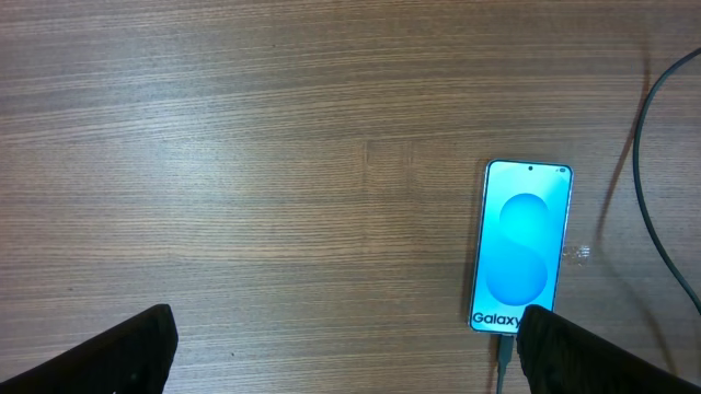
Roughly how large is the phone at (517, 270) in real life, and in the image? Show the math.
Physical span ≈ 14.4 cm
Endpoints: (511, 332), (530, 162)
Apparent span = sqrt((530 - 511)^2 + (332 - 162)^2) = 171 px
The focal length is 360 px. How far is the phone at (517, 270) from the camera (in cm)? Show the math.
Distance = focal length * physical span / apparent span = 360 * 14.4 / 171 = 30.3 cm
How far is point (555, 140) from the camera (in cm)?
29.1
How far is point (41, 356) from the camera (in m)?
0.306
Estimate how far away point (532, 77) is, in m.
0.286
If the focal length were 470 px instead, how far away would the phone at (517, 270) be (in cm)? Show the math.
Distance = focal length * physical span / apparent span = 470 * 14.4 / 171 = 39.6 cm
